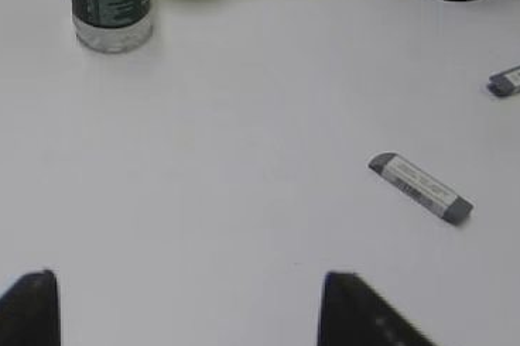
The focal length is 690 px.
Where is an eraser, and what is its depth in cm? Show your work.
Location: (444, 202)
Edges: (375, 156), (466, 217)
Span in the image = sqrt((466 - 375)**2 + (217 - 156)**2) = 110 px
Actual span ~ 6.4 cm
Distance = focal length * actual span / span in the image = 690 * 6.4 / 110 = 40.1 cm
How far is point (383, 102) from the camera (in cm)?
48.7
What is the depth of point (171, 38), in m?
0.529
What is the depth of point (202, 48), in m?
0.523
